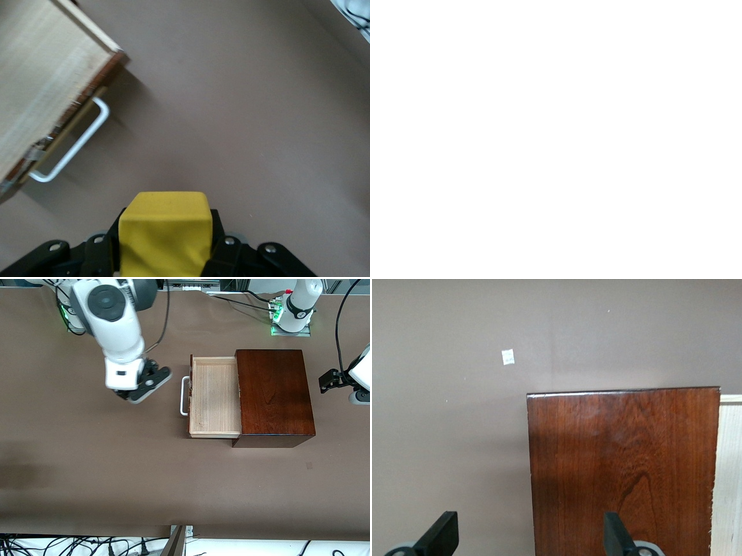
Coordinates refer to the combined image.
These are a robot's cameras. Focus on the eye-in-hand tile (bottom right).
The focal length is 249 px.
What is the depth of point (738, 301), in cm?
50.2
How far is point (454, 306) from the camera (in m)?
0.52
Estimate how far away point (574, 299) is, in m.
0.51
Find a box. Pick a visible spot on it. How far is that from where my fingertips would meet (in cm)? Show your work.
Where the fingertips would meet: at (531, 520), depth ≈ 16.4 cm
Box: at (622, 475), depth ≈ 34.4 cm
Ahead = object depth - fingertip depth = 34.4 - 16.4 = 18.0 cm
Right of the fingertips ≈ 11.5 cm
Down from the fingertips ≈ 0.5 cm
Straight-line distance = sqrt(ahead^2 + right^2 + down^2) = sqrt(18.0^2 + 11.5^2 + 0.5^2) = 21.4 cm
